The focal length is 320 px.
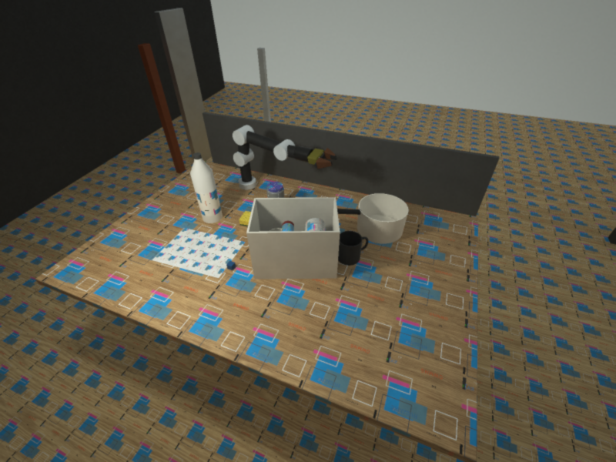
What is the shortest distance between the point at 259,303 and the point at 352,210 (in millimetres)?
516

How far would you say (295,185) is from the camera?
1.667 m

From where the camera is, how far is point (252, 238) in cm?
105.1

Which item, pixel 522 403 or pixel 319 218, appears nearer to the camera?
pixel 319 218

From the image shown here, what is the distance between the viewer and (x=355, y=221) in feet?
4.702

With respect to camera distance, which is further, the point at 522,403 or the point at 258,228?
the point at 522,403

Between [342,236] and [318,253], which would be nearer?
[318,253]

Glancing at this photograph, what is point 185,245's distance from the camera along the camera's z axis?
4.339ft

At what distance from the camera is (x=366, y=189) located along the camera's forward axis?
1.717 metres

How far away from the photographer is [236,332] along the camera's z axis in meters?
1.007

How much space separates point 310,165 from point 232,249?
0.704 m

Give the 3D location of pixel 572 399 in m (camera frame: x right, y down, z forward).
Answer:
(1.339, 0.852, 1.633)

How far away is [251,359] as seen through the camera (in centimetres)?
93.8

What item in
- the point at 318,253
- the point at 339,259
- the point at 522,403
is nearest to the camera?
the point at 318,253

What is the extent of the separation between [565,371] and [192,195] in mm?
2184

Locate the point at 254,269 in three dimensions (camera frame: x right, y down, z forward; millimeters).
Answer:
(-190, 138, 1146)

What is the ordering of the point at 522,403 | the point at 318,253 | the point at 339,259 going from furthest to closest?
the point at 522,403, the point at 339,259, the point at 318,253

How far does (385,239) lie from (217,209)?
2.392 feet

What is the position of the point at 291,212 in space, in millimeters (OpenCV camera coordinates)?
(-63, -72, 1224)

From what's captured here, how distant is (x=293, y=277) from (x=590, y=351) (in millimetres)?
1853

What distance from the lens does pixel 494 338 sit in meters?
1.900

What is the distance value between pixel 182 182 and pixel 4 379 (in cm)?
144.1

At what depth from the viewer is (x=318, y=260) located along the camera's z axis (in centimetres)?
111.7
